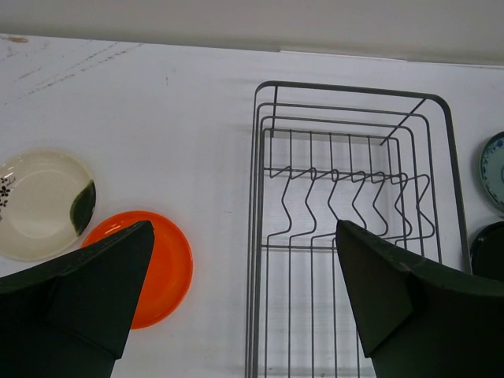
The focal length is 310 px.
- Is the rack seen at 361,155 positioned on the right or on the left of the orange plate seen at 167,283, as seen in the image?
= right
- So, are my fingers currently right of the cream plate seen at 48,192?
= Yes
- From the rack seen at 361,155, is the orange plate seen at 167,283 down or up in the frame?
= down
